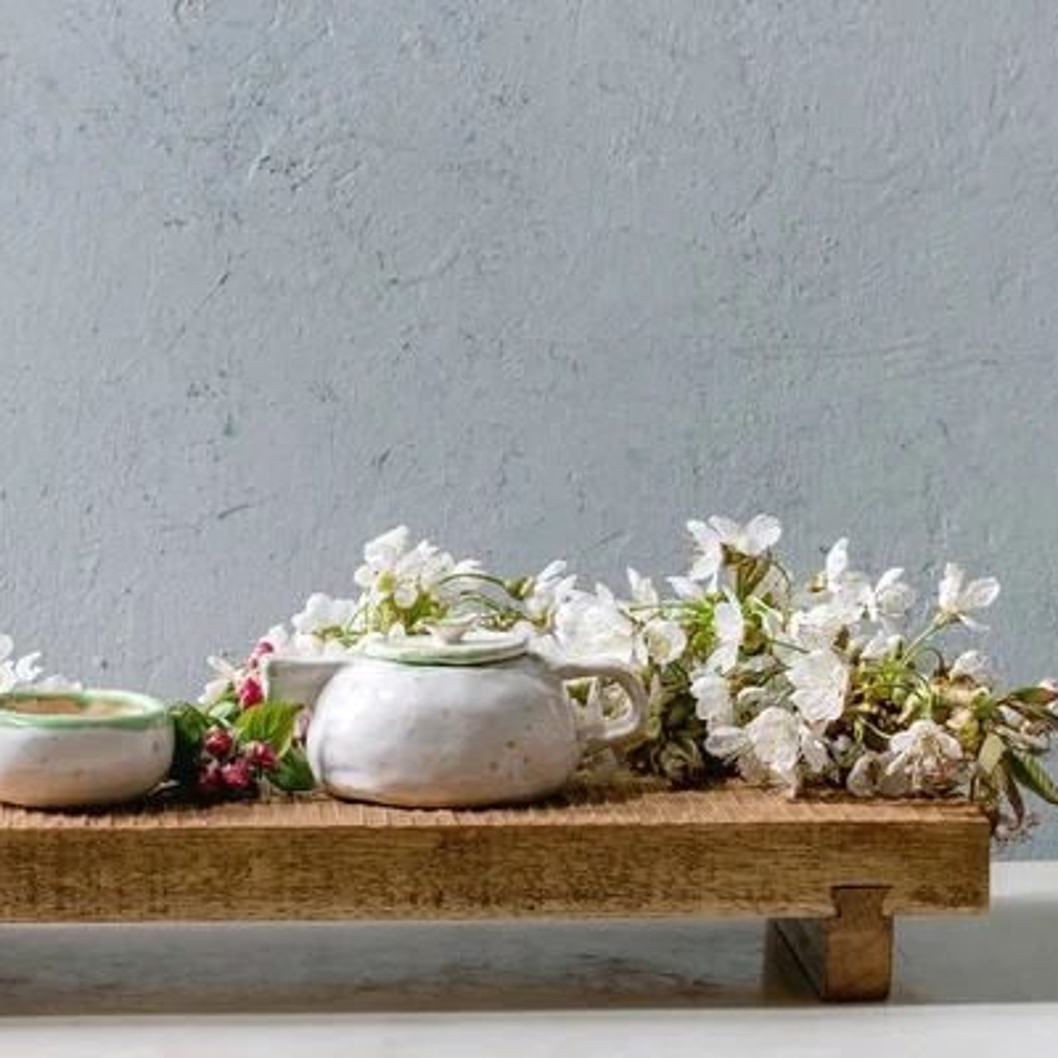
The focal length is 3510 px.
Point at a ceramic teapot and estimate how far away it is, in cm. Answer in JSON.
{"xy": [448, 718], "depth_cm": 134.3}
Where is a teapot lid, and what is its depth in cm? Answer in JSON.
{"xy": [448, 646], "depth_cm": 136.0}
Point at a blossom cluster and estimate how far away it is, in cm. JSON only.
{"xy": [741, 667], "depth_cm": 141.4}
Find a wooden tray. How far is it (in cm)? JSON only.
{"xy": [331, 871], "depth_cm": 132.4}
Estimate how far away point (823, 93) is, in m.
1.580
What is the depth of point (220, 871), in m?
1.324
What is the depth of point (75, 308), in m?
1.572
